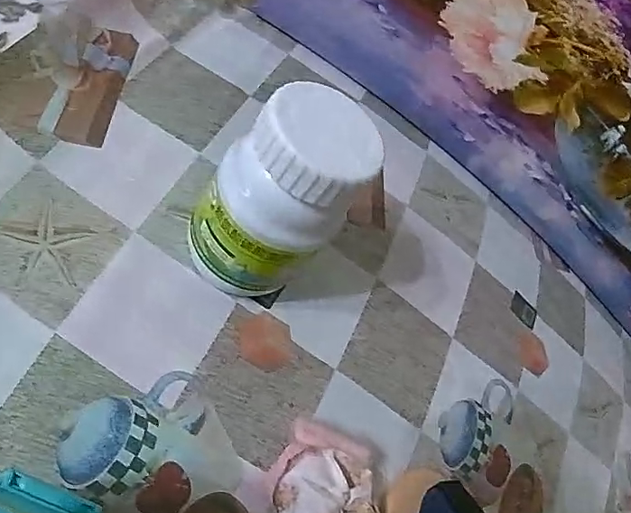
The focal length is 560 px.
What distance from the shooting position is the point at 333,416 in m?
0.271

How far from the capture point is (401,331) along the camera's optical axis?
0.317 meters

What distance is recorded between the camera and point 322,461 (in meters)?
0.235

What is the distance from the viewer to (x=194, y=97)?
12.84 inches

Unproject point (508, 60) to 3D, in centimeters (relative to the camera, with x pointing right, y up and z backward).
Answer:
(14.4, 14.2, -36.9)

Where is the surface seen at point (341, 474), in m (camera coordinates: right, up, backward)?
(0.014, -0.095, -0.233)

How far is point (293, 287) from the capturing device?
296 mm

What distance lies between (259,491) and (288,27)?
0.325 meters

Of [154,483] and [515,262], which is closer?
[154,483]

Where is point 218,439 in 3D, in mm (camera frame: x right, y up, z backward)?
(-43, -82, -237)

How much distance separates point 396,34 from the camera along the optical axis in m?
0.382

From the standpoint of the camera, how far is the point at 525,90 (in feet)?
1.241

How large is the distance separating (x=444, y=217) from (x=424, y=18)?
0.143 metres

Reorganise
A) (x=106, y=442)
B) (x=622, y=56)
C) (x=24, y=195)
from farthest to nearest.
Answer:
1. (x=622, y=56)
2. (x=24, y=195)
3. (x=106, y=442)

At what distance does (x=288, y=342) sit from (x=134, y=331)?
78mm

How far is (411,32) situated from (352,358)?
0.781ft

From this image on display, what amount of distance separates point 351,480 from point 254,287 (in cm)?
10.1

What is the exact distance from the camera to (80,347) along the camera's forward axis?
8.86 inches

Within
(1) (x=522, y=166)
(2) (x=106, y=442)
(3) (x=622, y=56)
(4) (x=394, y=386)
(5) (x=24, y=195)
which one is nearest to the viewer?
(2) (x=106, y=442)

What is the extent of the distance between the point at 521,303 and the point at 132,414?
28.3 centimetres

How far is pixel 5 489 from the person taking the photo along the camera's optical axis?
0.119 metres

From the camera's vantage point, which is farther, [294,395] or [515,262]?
[515,262]

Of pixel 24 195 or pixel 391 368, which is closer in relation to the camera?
pixel 24 195
